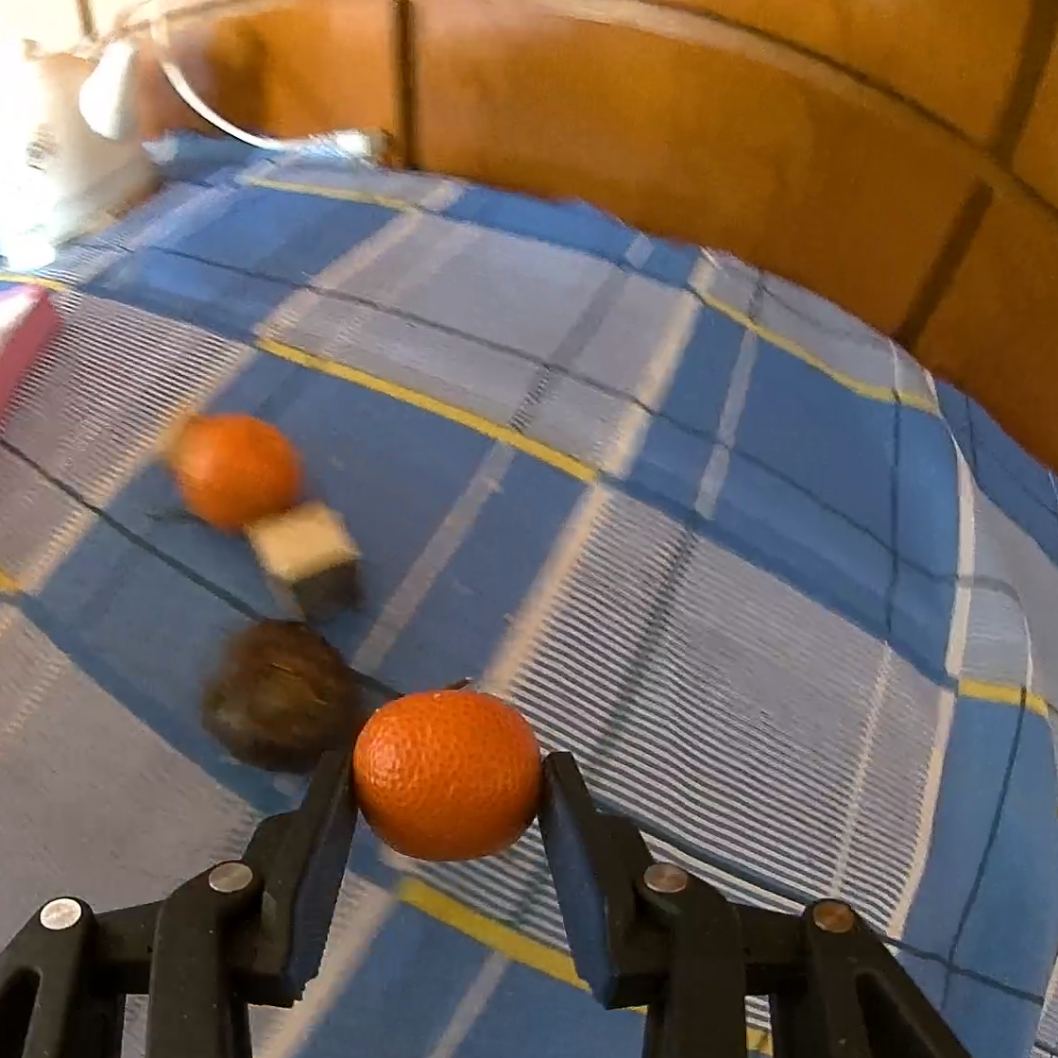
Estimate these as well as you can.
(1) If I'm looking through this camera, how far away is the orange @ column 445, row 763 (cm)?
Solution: Depth: 9.9 centimeters.
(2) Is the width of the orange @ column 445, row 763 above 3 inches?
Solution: No
